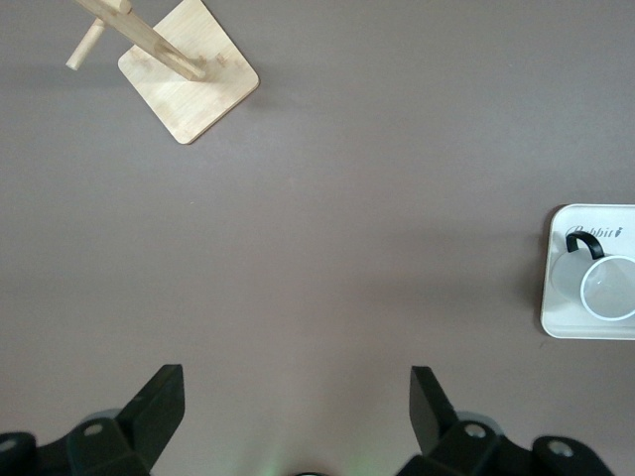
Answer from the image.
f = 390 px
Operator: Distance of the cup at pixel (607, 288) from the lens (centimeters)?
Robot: 60 cm
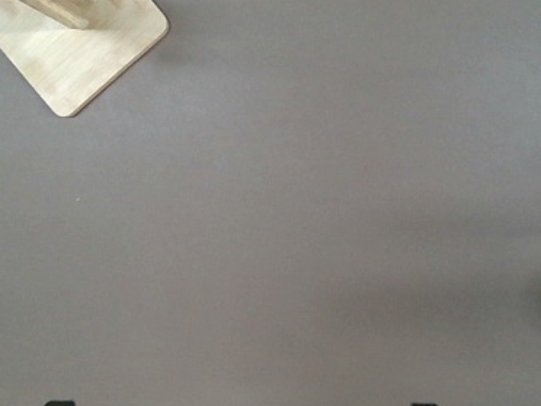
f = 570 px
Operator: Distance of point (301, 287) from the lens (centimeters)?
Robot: 64 cm
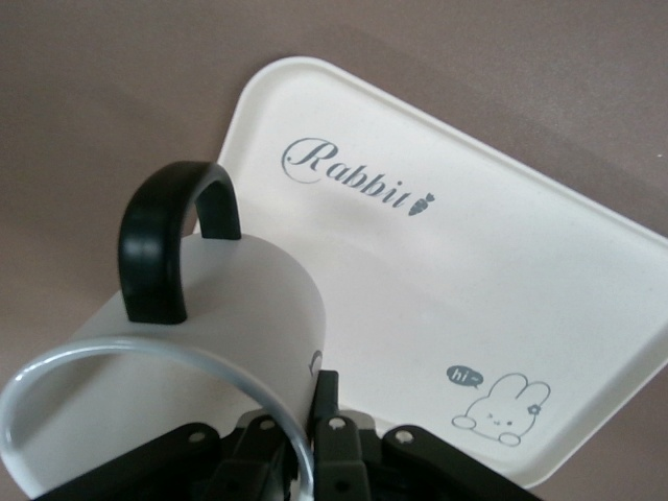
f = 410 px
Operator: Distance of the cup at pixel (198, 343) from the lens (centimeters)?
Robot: 10 cm
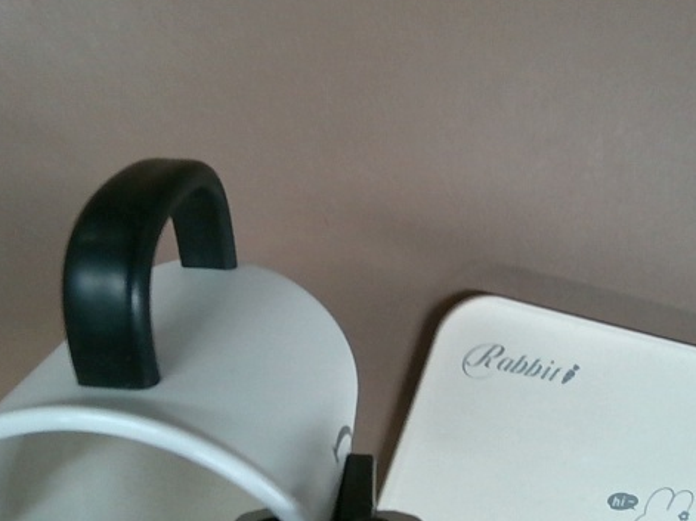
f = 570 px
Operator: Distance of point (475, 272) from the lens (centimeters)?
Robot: 37 cm
